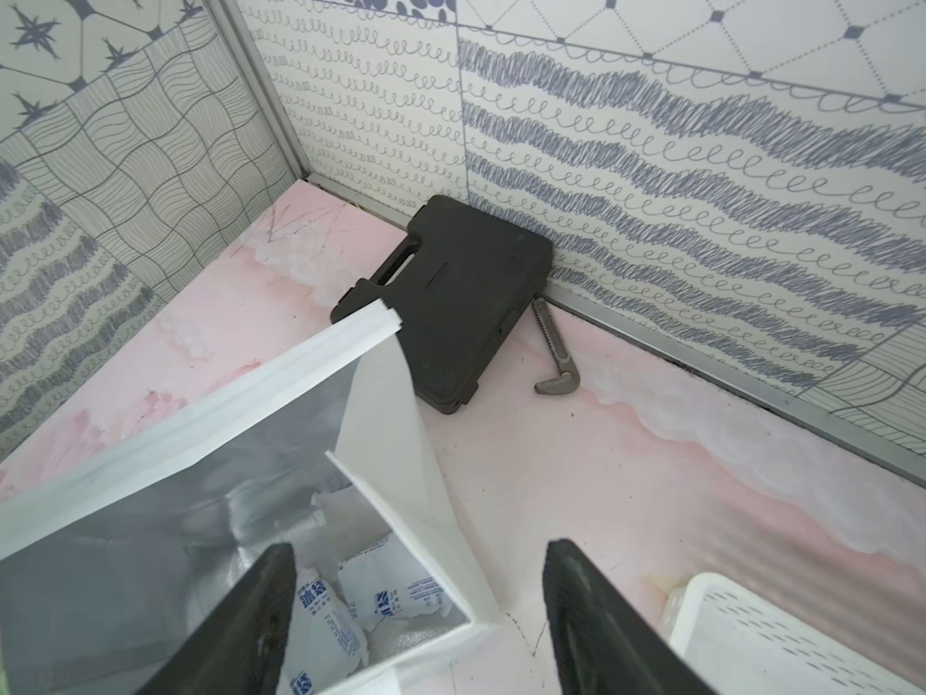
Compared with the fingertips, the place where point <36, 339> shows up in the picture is higher.
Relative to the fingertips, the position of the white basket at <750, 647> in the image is lower.
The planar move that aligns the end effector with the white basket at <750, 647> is 10.6 inches right and 10.2 inches down.
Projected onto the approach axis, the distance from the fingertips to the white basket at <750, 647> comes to 4.6 inches.
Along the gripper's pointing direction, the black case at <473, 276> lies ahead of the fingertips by 15.1 inches.
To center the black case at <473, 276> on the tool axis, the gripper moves 2.6 inches right and 2.2 inches down.
